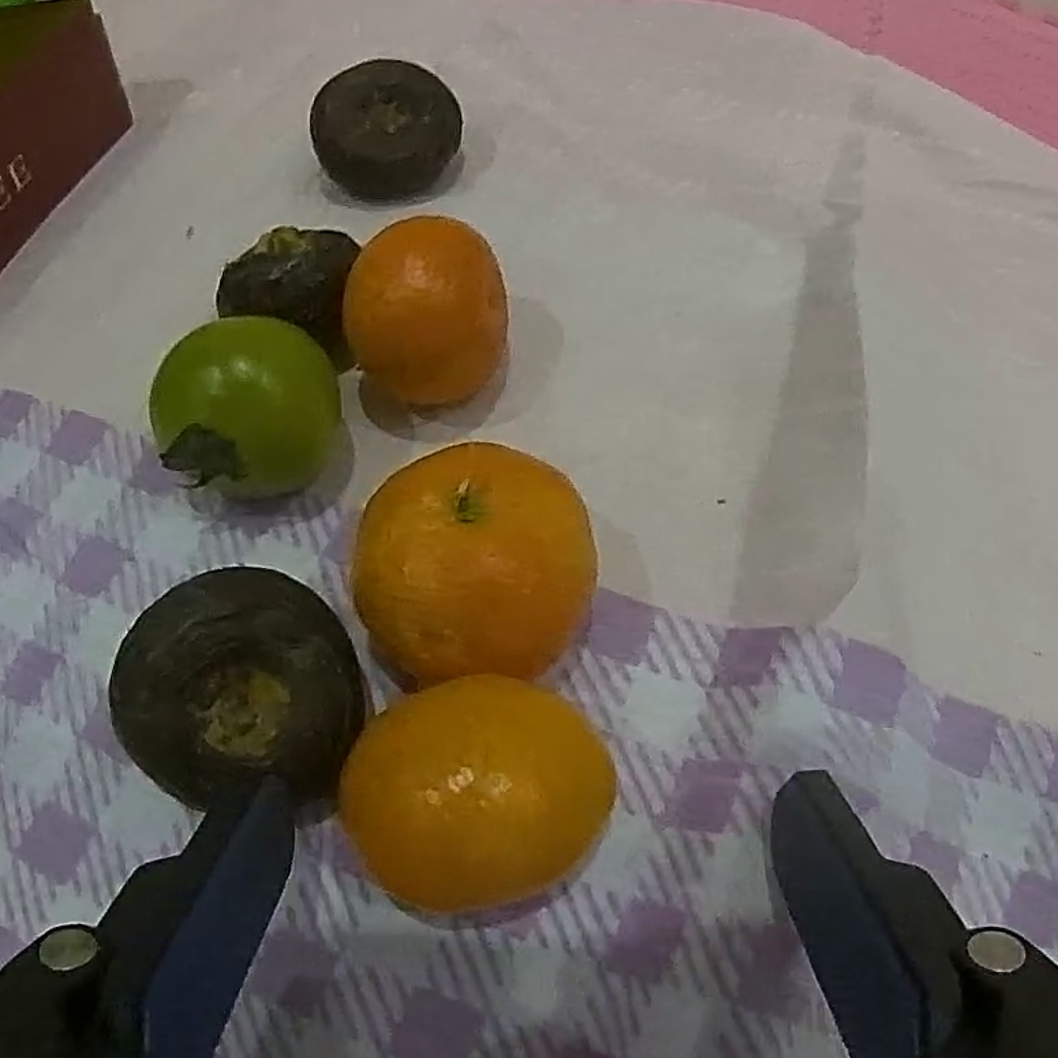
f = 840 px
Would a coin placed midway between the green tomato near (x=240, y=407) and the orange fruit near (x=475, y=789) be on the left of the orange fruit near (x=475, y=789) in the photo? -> yes
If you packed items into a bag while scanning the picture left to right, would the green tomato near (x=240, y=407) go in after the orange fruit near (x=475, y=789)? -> no
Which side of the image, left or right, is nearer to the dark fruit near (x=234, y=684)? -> left
